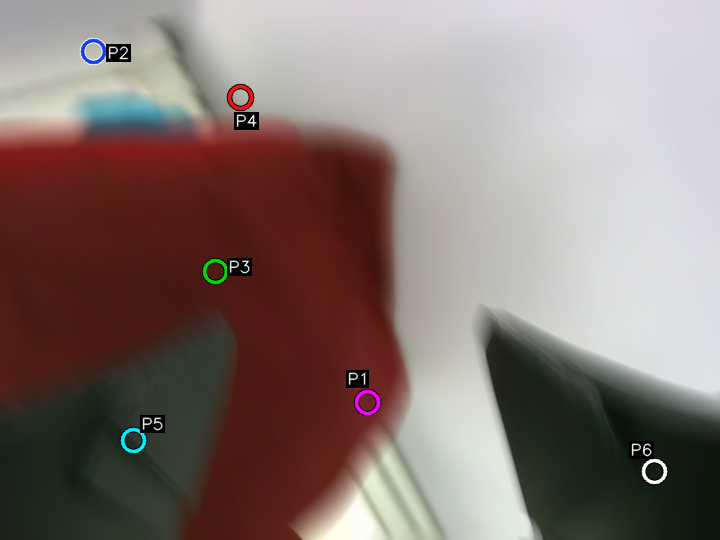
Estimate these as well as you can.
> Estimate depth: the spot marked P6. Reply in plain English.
Close to 66mm.
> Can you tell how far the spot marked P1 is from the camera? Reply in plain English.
It's 313mm away.
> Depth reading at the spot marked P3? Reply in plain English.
That's 237mm.
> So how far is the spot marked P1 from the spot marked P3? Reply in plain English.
It's about 146mm.
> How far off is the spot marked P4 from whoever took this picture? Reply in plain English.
Its depth is about 351mm.
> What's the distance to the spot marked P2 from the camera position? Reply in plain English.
Roughly 300mm.
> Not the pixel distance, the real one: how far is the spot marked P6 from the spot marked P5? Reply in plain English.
91mm or so.
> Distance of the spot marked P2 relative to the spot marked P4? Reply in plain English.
Best guess: 102mm.
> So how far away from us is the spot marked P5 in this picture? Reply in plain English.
Roughly 86mm from the viewpoint.
